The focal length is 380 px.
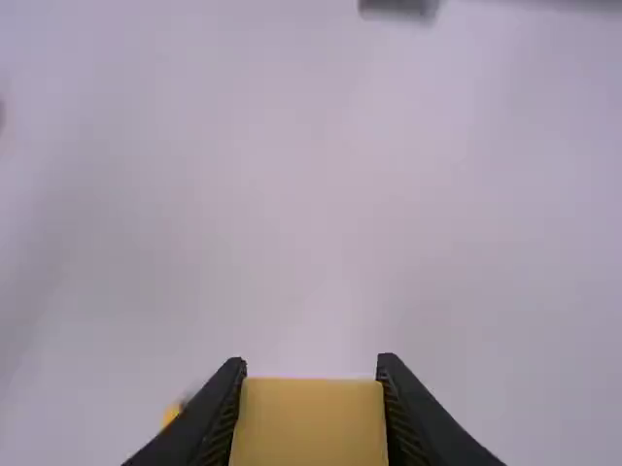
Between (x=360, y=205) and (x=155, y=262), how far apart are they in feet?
0.582

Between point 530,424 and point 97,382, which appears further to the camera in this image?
point 97,382

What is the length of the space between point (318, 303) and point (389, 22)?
0.238 metres

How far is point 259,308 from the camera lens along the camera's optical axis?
0.959 feet

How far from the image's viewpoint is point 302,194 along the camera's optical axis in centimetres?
30.2

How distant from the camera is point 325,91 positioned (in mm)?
316

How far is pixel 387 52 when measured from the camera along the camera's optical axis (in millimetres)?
310

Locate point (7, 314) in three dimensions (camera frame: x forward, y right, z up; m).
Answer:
(0.348, -0.282, -0.071)

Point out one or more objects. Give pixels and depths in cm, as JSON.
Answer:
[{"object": "yellow block", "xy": [312, 423], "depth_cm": 8.4}]

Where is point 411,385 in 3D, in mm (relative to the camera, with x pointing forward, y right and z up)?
(74, 19, -29)

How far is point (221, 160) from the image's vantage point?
12.83 inches

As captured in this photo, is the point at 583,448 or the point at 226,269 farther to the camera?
the point at 226,269

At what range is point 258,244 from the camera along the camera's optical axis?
303 mm

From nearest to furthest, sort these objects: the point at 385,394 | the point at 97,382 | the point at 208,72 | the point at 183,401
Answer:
the point at 385,394, the point at 183,401, the point at 97,382, the point at 208,72

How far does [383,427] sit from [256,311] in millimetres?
217

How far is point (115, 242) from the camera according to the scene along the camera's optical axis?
0.335 meters

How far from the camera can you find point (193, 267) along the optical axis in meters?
0.312

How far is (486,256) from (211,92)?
26.8cm
